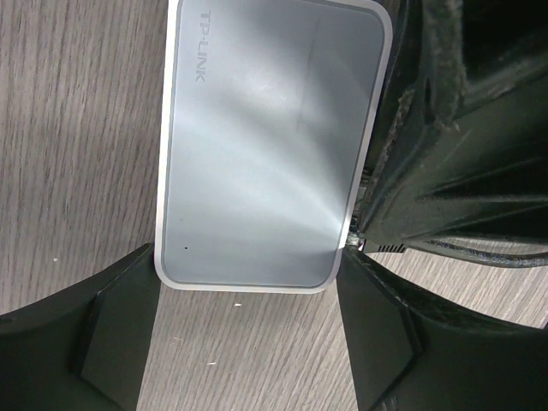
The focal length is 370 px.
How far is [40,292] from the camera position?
0.146 m

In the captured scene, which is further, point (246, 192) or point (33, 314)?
point (246, 192)

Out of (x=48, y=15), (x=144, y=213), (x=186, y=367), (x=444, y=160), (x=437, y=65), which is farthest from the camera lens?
(x=186, y=367)

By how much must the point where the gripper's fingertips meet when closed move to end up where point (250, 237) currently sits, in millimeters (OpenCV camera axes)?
(3, -7, -18)

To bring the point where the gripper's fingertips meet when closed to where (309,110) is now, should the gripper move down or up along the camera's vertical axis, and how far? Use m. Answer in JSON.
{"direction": "up", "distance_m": 0.049}

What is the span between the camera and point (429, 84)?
0.217 feet

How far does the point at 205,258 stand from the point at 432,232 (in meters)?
0.076

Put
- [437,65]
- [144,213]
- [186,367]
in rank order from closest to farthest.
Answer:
[437,65] → [144,213] → [186,367]

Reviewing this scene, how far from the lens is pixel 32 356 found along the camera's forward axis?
0.060m

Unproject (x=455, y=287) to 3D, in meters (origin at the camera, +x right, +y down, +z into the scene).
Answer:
(0.090, 0.041, 0.190)

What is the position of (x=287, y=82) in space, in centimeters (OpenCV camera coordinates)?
(0.4, -3.8, 11.5)

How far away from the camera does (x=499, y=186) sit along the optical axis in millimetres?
90

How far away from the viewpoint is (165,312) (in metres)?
0.161

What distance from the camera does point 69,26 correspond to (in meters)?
0.117

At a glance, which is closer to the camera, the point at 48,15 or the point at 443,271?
the point at 48,15

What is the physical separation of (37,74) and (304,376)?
0.583ft

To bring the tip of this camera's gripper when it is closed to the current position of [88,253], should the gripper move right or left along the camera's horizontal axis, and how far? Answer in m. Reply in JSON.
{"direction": "left", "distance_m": 0.063}

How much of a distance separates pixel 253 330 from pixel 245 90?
0.112 m

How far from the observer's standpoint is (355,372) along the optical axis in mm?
120

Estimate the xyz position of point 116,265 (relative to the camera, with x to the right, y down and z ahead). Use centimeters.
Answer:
(-4.9, 1.9, 11.3)

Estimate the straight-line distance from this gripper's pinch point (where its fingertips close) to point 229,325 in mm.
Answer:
44

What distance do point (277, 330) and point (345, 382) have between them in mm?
54

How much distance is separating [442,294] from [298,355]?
0.078 meters

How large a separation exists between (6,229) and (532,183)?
6.60 inches

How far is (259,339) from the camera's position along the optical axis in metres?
0.177

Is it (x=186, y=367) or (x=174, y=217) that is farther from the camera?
(x=186, y=367)

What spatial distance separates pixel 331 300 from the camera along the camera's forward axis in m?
0.177
